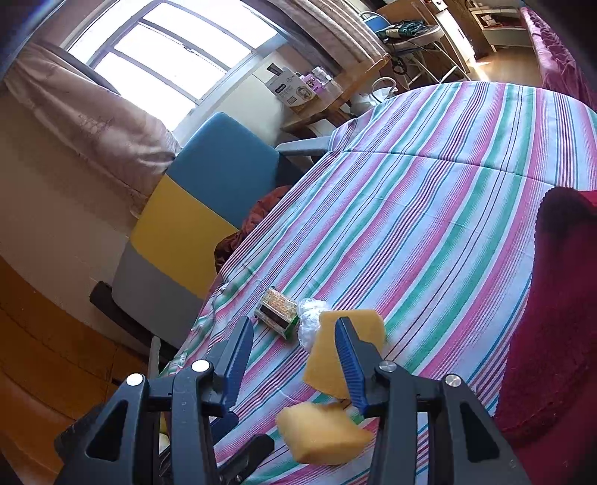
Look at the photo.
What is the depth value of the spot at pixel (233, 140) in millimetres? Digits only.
874

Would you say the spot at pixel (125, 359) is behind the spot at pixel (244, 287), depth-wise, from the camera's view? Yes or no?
Yes.

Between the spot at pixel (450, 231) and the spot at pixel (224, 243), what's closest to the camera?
spot at pixel (450, 231)

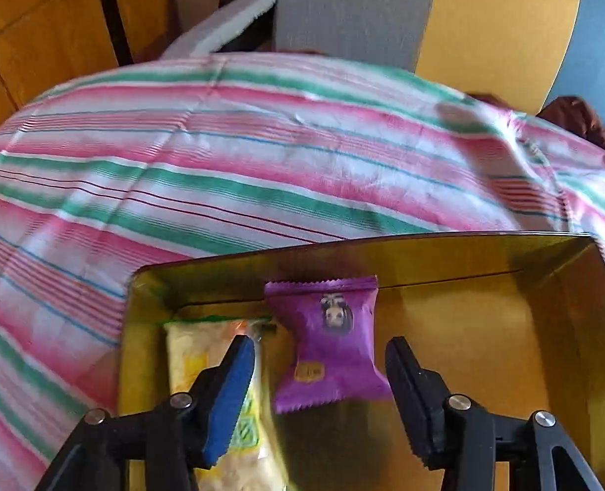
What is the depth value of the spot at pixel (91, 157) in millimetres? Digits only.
237

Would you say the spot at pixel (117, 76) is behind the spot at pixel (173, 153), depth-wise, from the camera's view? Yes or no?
Yes.

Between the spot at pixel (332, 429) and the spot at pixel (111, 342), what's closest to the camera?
spot at pixel (332, 429)

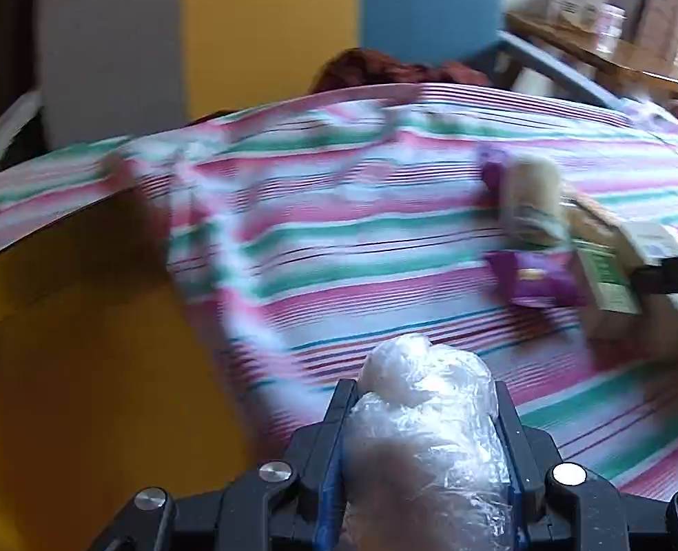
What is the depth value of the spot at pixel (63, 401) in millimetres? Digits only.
216

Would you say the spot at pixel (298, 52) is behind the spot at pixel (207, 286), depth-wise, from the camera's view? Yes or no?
Yes.

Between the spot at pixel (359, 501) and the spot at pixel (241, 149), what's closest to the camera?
spot at pixel (359, 501)

